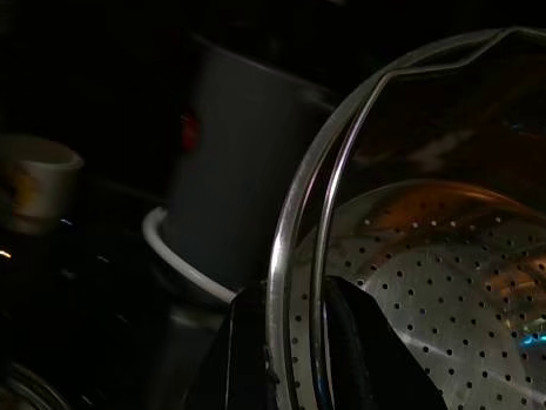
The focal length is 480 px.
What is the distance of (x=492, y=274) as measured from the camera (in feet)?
0.55

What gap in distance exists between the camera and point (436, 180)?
16.1 centimetres

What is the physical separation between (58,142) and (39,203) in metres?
0.10

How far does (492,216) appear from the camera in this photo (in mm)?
170

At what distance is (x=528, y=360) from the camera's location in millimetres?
159

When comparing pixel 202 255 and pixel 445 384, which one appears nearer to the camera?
pixel 445 384

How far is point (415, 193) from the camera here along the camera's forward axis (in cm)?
16.1

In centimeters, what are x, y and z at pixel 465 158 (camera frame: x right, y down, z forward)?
(6.1, -1.5, 15.4)

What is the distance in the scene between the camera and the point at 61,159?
0.54 meters

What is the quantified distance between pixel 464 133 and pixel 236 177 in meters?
0.34

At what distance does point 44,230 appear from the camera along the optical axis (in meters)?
0.51

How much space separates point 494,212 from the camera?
17.0 centimetres

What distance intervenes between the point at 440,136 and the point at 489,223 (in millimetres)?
47

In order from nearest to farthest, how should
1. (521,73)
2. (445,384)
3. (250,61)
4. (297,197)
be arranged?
(297,197) < (521,73) < (445,384) < (250,61)

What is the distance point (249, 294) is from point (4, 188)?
49.7cm

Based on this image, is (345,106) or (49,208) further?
(49,208)

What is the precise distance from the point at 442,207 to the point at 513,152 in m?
0.03

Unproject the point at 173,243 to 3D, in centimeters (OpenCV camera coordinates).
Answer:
(-10.6, 4.0, 49.5)

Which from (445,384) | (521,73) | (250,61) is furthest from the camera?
(250,61)

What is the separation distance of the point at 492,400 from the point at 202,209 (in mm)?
365

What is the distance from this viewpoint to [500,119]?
0.452 ft

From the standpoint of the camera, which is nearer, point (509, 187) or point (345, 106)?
point (345, 106)

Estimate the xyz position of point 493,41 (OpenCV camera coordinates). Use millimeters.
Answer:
(48, -36, 108)
